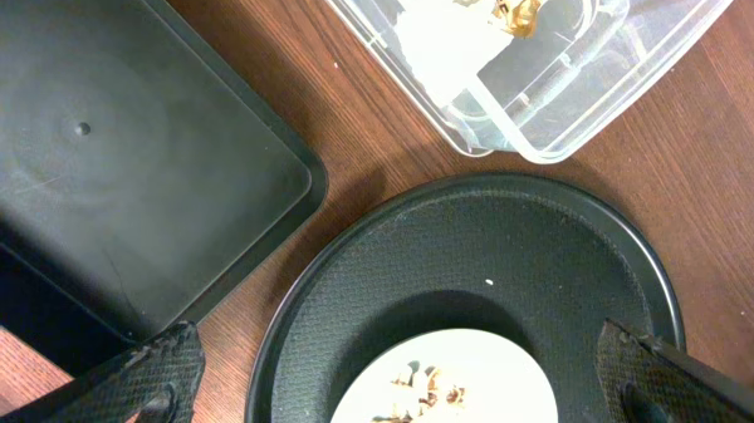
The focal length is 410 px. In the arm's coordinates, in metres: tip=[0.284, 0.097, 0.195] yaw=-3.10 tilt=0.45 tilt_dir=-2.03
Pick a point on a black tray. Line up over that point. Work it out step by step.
Black tray: pixel (498, 254)
Going straight down, the gripper lands at: (336, 226)
Offset right in the image ≈ 0.127 m
Offset up in the image ≈ -0.024 m
Image right, in the arm's axes = (cos(yaw), sin(yaw)) = (cos(-3.10), sin(-3.10)) = (-0.999, -0.042)
Image up, in the arm's axes = (-sin(yaw), cos(yaw)) = (0.042, -0.999)
Move = offset right × image right + offset up × image up = 0.127 × (-0.999, -0.042) + (-0.024) × (0.042, -0.999) = (-0.128, 0.019) m
New position = tip + move = (0.284, 0.097) + (-0.128, 0.019) = (0.156, 0.116) m
Length of the move = √((-0.128)² + 0.019²) = 0.129 m
Already lined up (within 0.02 m)? 0.129 ≥ 0.02, so no
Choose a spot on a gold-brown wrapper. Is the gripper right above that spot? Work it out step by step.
Gold-brown wrapper: pixel (520, 8)
Going straight down, the gripper lands at: (336, 226)
Offset right in the image ≈ 0.116 m
Offset up in the image ≈ 0.148 m
Image right, in the arm's axes = (cos(yaw), sin(yaw)) = (cos(-3.10), sin(-3.10)) = (-0.999, -0.042)
Image up, in the arm's axes = (-sin(yaw), cos(yaw)) = (0.042, -0.999)
Move = offset right × image right + offset up × image up = 0.116 × (-0.999, -0.042) + 0.148 × (0.042, -0.999) = (-0.110, -0.153) m
New position = tip + move = (0.284, 0.097) + (-0.110, -0.153) = (0.174, -0.056) m
Length of the move = √((-0.110)² + (-0.153)²) = 0.188 m
Lined up (within 0.02 m)? 0.188 ≥ 0.02, so no
